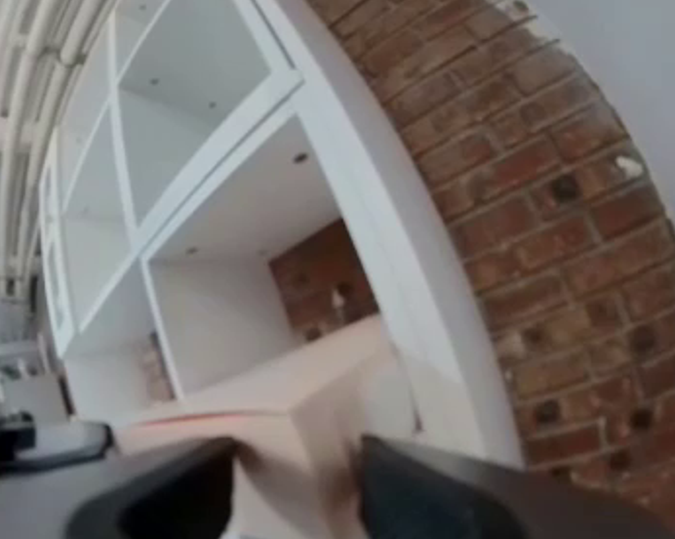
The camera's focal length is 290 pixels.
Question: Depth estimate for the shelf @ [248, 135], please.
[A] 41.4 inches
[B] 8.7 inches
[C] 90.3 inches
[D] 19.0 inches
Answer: [B] 8.7 inches

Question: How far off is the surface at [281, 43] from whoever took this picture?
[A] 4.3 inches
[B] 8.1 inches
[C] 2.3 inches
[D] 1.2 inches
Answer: [B] 8.1 inches

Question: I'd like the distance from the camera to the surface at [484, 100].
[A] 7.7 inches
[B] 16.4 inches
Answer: [B] 16.4 inches

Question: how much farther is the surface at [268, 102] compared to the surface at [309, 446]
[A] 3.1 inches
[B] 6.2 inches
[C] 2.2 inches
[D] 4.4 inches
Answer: [D] 4.4 inches

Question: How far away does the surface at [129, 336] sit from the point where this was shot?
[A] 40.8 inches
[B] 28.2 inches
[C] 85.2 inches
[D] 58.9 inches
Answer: [B] 28.2 inches

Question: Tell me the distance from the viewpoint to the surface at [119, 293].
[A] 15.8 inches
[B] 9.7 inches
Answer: [A] 15.8 inches

